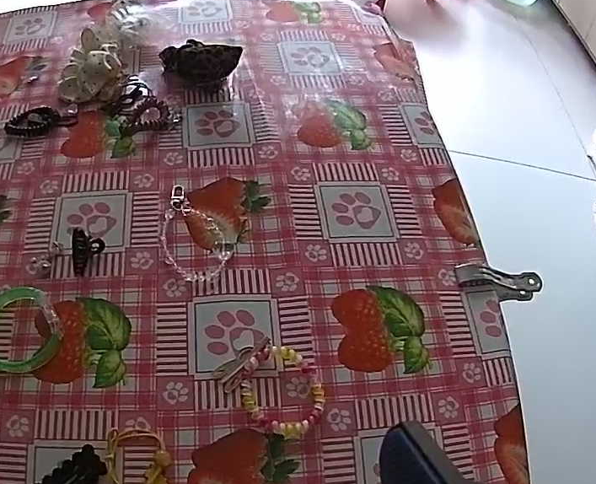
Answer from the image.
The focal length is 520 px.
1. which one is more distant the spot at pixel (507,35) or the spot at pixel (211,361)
The spot at pixel (507,35)
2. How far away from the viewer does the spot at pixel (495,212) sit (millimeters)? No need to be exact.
Roughly 1300 millimeters
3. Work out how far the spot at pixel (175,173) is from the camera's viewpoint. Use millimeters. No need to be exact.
Roughly 508 millimeters
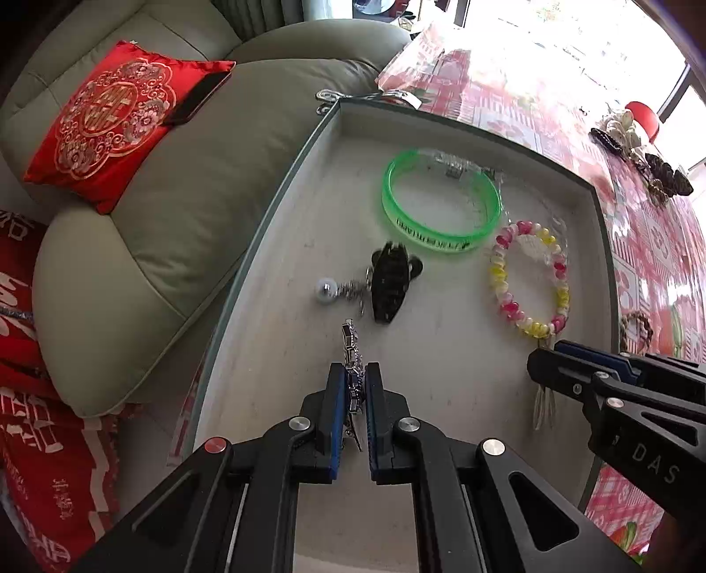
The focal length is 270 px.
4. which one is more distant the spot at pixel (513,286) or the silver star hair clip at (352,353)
The spot at pixel (513,286)
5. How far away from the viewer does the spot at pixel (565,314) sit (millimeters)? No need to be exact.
Roughly 134 millimeters
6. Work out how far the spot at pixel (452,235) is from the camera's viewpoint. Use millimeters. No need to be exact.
Roughly 139 millimeters
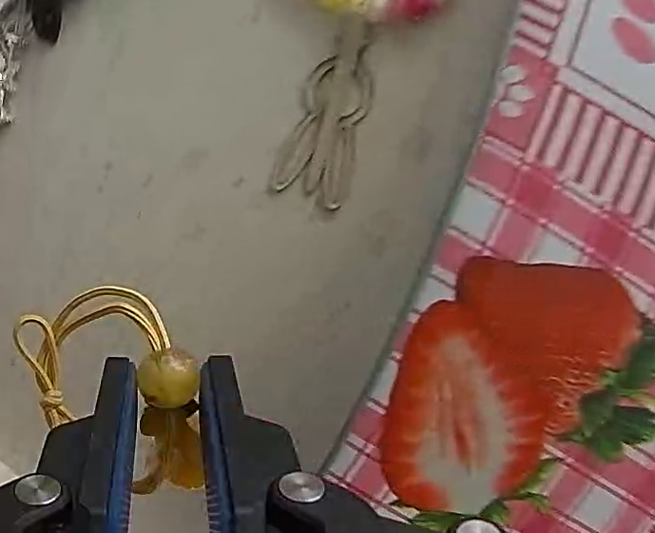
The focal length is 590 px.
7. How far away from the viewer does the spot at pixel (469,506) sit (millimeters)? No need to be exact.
Roughly 160 millimeters
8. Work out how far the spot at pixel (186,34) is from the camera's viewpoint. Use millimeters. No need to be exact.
Roughly 169 millimeters
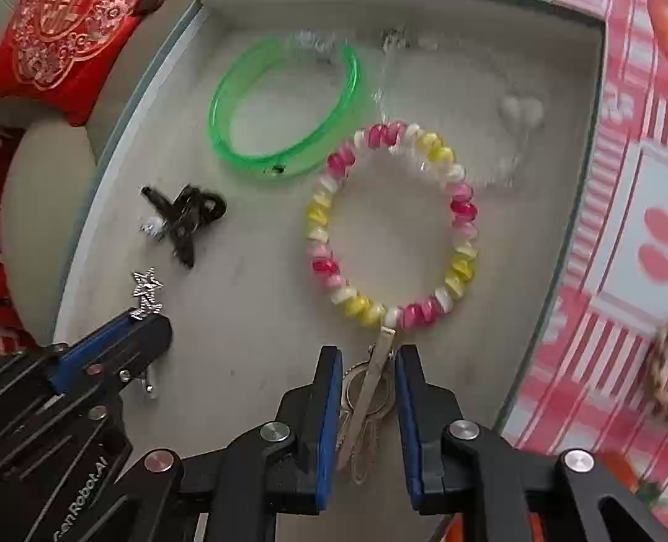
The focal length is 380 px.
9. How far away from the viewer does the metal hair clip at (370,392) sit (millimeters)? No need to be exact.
Roughly 122 millimeters
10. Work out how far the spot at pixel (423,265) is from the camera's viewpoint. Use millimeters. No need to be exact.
Roughly 130 millimeters
